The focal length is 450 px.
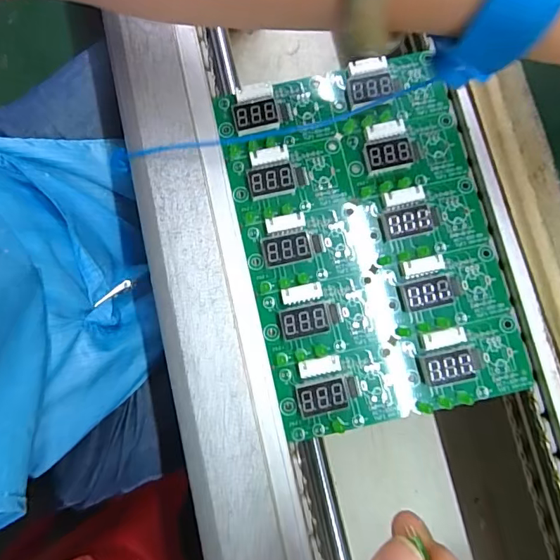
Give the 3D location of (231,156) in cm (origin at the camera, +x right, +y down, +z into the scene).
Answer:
(-2.6, -6.6, 23.3)

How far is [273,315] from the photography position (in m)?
0.229

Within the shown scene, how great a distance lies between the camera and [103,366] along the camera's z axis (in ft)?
1.120

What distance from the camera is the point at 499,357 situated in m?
0.232

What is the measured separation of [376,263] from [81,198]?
0.281m

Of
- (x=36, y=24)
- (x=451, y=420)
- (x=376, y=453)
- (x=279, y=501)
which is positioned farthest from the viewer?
(x=36, y=24)

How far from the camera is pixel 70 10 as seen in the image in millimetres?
1103

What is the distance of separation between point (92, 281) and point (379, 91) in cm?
25.2

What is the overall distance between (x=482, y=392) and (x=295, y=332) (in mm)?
96

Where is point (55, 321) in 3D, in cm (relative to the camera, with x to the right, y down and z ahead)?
(-16.1, 2.9, 31.7)

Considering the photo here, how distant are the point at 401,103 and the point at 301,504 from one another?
0.209 m

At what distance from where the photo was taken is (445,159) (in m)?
0.237

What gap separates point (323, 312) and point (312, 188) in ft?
0.212

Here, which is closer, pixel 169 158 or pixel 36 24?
pixel 169 158

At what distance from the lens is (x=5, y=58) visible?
1.146 m

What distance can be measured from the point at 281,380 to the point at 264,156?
11.4cm

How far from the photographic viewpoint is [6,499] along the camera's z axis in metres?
0.233

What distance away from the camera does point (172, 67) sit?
8.86 inches

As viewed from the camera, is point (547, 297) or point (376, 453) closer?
point (547, 297)

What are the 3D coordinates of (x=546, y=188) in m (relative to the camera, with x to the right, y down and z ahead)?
(0.129, -0.045, 0.222)

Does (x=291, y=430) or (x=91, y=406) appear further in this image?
(x=91, y=406)

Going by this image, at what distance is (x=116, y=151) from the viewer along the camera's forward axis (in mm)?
417

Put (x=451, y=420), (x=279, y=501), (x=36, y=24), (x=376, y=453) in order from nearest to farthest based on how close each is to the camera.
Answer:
(x=279, y=501), (x=376, y=453), (x=451, y=420), (x=36, y=24)
